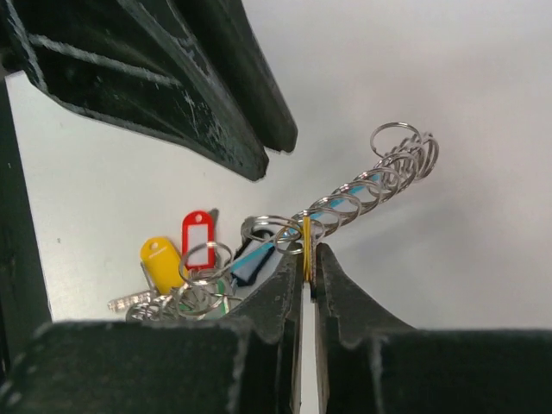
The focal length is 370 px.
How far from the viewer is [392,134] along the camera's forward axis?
327mm

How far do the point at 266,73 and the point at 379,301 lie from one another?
201mm

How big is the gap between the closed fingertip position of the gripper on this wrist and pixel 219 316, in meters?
0.134

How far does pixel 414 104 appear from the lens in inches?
13.46

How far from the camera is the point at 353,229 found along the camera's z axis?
11.46 inches

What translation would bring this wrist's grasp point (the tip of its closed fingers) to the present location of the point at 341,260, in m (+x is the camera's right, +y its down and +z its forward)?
(0.037, 0.023, 0.132)

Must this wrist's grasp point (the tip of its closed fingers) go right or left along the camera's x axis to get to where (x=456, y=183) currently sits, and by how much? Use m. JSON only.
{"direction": "right", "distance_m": 0.146}

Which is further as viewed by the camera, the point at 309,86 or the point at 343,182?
the point at 309,86

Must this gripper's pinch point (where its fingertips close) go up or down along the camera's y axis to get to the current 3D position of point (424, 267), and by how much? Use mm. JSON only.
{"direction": "down", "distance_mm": 31}

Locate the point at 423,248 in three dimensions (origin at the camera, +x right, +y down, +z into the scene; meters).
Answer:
(0.118, 0.034, 0.288)

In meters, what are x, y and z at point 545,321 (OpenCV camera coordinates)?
(0.213, 0.090, 0.270)

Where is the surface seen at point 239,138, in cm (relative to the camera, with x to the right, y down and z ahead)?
(-1.1, -2.1, 11.6)

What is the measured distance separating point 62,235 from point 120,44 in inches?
8.01

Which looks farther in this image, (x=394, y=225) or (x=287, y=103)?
(x=287, y=103)

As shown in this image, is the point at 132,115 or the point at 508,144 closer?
the point at 132,115

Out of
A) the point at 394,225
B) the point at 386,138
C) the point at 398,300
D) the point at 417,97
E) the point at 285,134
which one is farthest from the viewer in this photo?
the point at 417,97

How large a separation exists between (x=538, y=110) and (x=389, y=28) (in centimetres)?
17.5

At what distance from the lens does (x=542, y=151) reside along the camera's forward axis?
13.06 inches

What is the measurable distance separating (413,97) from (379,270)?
0.176m

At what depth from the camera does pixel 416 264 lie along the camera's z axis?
28.3cm

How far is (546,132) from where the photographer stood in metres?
0.341

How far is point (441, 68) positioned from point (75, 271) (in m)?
0.369

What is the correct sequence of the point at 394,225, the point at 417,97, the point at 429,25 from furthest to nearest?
the point at 429,25
the point at 417,97
the point at 394,225

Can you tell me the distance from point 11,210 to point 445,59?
1.337 feet

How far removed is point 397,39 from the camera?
1.222 feet

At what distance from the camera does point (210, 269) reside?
0.883 ft

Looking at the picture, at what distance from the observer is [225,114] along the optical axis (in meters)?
0.113
